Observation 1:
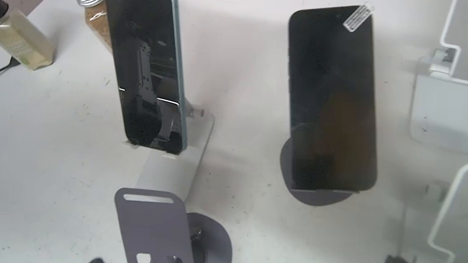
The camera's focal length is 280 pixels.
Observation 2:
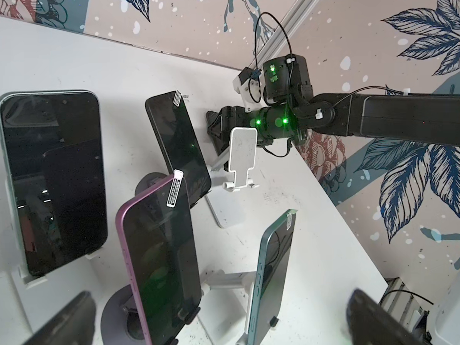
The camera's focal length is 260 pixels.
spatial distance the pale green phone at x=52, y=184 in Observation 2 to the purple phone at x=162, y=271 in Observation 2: 11.3 cm
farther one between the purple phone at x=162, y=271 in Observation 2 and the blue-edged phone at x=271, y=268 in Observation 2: the blue-edged phone
